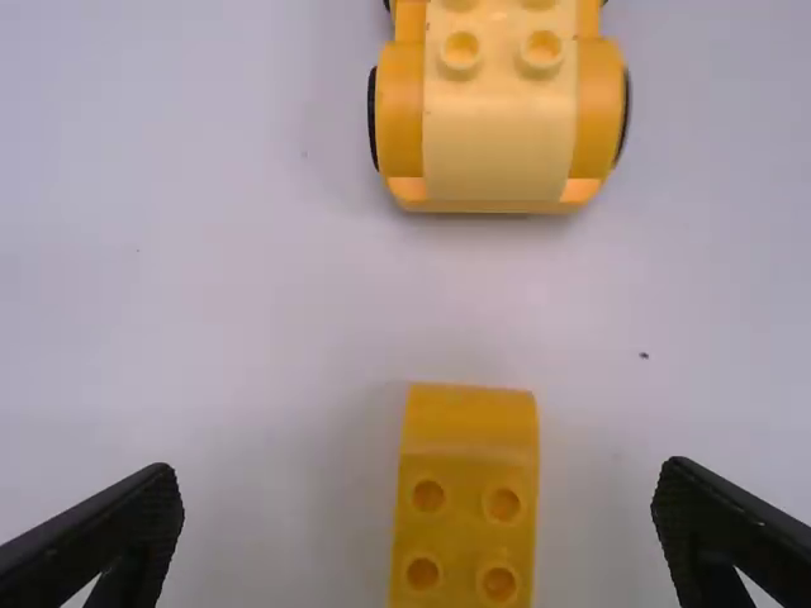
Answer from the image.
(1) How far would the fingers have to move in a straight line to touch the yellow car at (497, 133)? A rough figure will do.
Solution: Something like 0.07 m.
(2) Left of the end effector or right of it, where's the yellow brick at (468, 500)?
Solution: Right, as far as I can tell.
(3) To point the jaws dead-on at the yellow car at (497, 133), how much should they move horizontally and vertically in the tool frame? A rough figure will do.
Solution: The gripper should go 0.02 m to the right and 0.06 m up.
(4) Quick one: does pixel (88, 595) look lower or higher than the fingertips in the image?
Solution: In the image, pixel (88, 595) appears lower than the fingertips.
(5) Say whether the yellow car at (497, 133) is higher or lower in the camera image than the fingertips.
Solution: The yellow car at (497, 133) is higher in the camera image.
